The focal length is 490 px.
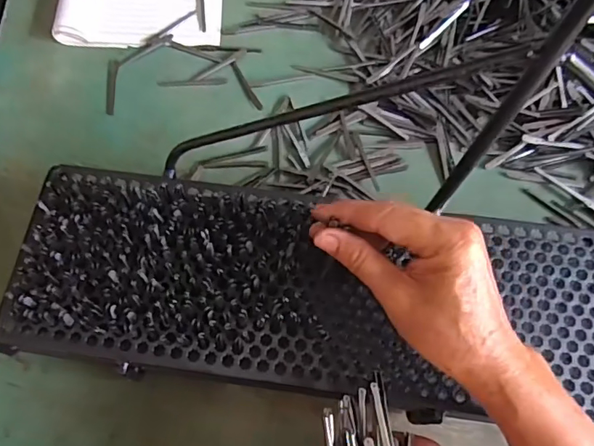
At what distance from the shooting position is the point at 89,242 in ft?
1.09

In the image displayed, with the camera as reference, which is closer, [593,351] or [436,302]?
[436,302]

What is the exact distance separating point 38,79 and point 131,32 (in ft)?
0.36

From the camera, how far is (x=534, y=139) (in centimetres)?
47.7

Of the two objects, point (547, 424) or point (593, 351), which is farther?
point (593, 351)

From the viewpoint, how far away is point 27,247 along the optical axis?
333 millimetres

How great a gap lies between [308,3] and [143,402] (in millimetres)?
433

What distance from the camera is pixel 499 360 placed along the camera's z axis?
0.878 ft

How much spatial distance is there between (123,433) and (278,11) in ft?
1.44

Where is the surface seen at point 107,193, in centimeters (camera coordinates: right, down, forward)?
(-14.2, -2.2, 35.2)

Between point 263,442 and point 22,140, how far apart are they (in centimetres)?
35.7

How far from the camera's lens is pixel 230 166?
453 mm

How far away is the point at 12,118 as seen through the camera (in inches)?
18.17

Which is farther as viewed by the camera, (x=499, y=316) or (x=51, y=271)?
(x=51, y=271)

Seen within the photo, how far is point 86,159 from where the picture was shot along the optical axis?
454 millimetres

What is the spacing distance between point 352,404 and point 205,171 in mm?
246

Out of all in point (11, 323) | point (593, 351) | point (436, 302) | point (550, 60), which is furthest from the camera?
point (593, 351)

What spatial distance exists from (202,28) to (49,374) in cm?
37.3

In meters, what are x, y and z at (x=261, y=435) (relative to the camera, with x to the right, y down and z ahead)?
(-0.029, 0.163, 0.368)

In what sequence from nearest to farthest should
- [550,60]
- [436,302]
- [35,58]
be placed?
[550,60] < [436,302] < [35,58]

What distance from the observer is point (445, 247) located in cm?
26.7

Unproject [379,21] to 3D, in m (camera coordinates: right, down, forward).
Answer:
(0.083, -0.211, 0.530)

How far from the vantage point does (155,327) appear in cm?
32.2
